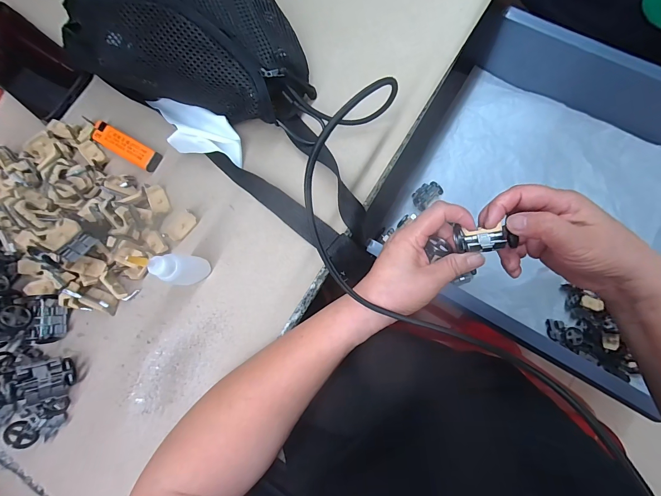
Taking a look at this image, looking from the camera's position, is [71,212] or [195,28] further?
[71,212]

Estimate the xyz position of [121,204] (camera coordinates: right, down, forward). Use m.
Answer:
(-0.208, -0.043, 0.320)

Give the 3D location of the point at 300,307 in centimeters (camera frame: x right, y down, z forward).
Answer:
(-2.9, 5.8, 31.1)

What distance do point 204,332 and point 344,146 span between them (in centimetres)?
23.1

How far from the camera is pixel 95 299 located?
1.057 feet

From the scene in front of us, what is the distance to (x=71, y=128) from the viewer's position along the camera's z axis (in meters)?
0.354

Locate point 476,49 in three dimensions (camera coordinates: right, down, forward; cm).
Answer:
(25.8, -34.9, 56.8)

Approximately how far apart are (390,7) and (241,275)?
1.054 feet

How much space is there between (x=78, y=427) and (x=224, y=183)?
0.288m

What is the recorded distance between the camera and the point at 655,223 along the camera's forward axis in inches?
20.46

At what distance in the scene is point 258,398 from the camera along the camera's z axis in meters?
0.250

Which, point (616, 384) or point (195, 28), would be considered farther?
point (616, 384)

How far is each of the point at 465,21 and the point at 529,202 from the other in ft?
0.671

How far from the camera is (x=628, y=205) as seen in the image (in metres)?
0.524

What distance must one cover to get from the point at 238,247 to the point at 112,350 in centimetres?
16.9

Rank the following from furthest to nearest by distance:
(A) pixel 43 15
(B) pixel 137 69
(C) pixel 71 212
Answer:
(A) pixel 43 15
(C) pixel 71 212
(B) pixel 137 69

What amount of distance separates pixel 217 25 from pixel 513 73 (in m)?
0.515

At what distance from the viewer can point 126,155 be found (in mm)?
343

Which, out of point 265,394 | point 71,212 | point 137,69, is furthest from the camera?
point 71,212

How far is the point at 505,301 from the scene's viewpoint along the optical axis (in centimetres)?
51.3

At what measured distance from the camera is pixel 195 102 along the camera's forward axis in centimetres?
32.1

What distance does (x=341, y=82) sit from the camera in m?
0.335

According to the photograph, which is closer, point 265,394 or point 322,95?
point 265,394
